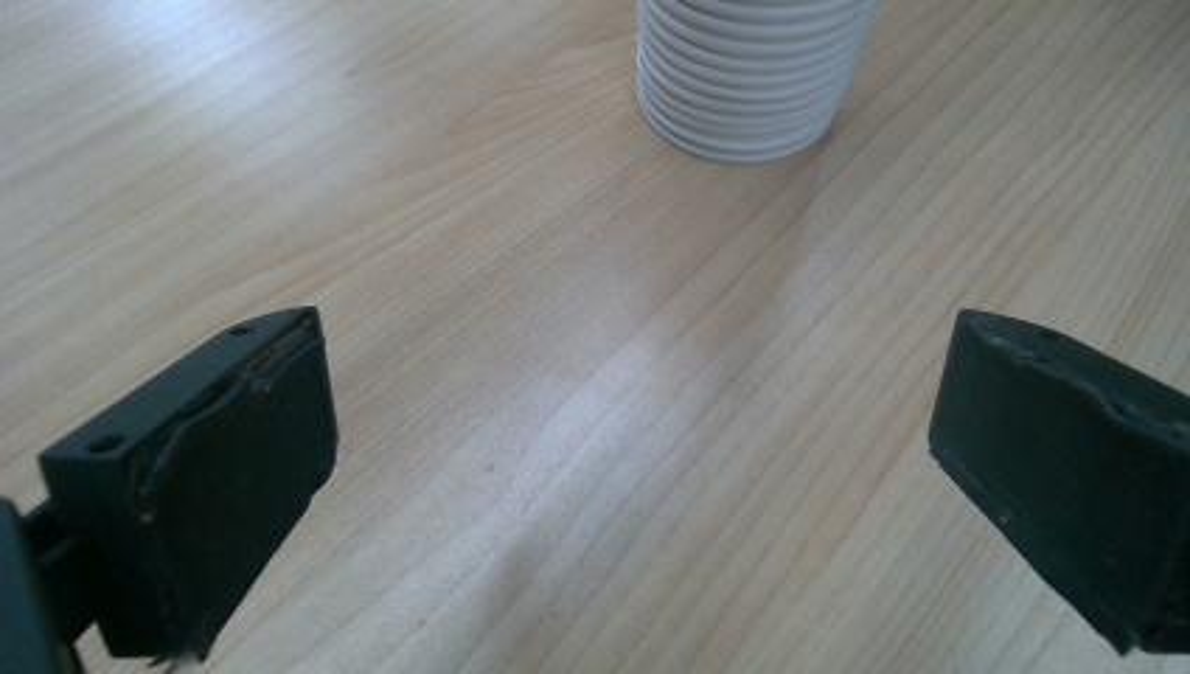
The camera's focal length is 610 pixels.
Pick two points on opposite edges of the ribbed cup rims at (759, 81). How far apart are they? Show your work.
True size ≈ 6.7 cm
Endpoints: (638, 81), (848, 81)
Size in the image = 848 - 638 = 210 px
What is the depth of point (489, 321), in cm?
18.2
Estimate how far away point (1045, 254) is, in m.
0.18
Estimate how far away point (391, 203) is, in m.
0.20
